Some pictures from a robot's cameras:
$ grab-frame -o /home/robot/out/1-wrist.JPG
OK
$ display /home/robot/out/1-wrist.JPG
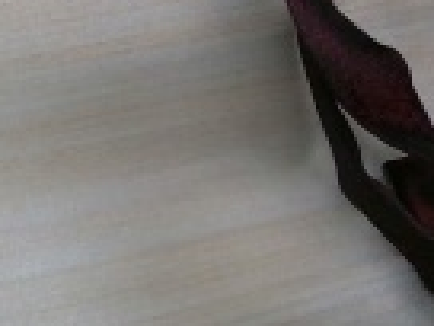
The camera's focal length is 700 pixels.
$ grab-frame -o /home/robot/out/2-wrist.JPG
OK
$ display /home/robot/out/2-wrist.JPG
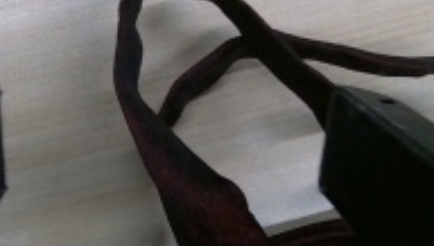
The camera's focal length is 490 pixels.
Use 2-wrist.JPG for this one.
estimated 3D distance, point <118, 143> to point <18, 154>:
1.0 inches
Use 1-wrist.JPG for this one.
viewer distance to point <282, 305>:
6.0 inches
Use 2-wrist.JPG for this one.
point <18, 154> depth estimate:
4.6 inches
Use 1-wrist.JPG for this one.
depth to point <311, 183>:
6.0 inches
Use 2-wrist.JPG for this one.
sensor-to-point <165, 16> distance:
5.0 inches
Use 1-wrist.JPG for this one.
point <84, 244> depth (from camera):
5.9 inches
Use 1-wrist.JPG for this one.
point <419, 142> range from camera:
5.0 inches
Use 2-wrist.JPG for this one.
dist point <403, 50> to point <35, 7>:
4.0 inches
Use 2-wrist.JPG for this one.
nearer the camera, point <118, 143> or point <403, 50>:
point <118, 143>
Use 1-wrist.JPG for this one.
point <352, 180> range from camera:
5.7 inches
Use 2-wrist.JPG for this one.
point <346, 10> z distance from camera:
5.6 inches
